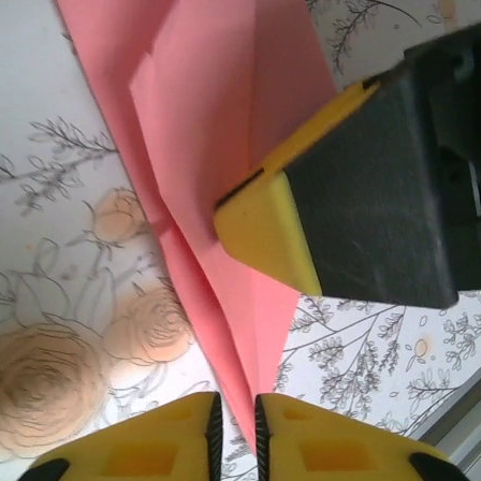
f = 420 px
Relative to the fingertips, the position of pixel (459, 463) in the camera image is lower.
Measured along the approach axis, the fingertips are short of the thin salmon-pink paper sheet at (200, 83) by 84mm.
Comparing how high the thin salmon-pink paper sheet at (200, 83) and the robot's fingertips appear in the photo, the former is higher.
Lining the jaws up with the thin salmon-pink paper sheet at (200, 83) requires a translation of 13mm to the left and 63mm up.
